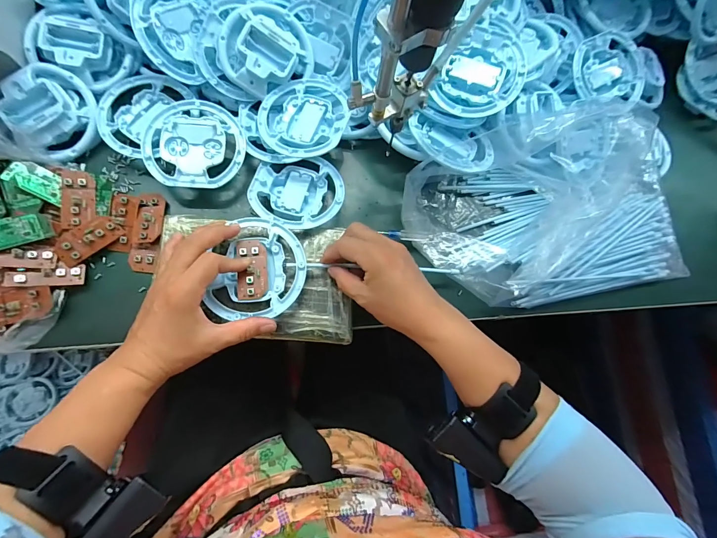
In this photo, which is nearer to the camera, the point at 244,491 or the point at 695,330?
the point at 244,491

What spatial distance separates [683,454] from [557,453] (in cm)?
89.4

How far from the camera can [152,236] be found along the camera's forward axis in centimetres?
37.0

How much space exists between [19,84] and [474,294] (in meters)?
0.53

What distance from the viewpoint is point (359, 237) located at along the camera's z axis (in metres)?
0.33

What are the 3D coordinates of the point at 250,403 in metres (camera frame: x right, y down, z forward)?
(-0.135, 0.168, 0.435)

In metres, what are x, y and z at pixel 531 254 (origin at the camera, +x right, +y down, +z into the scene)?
(0.202, -0.017, 0.406)

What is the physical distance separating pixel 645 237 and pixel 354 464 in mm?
437

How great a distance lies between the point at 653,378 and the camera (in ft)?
2.99

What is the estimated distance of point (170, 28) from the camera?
38.2 cm

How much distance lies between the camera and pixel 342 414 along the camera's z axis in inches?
22.11

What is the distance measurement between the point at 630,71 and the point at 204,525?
2.340 feet

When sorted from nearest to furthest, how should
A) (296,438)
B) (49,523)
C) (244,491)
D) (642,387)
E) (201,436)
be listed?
1. (49,523)
2. (244,491)
3. (296,438)
4. (201,436)
5. (642,387)

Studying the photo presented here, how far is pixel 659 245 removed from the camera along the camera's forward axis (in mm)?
434

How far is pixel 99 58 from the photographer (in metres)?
0.39

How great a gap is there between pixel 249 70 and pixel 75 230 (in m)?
0.25

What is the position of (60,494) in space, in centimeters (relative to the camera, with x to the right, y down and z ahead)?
(-19.6, 14.8, 22.8)

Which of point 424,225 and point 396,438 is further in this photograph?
point 396,438

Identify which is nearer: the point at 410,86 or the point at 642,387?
the point at 410,86

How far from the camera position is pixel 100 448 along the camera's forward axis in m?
0.26

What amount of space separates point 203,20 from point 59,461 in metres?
0.44

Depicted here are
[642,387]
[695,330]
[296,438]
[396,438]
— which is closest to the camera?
[296,438]

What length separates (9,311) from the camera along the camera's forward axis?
0.33 meters
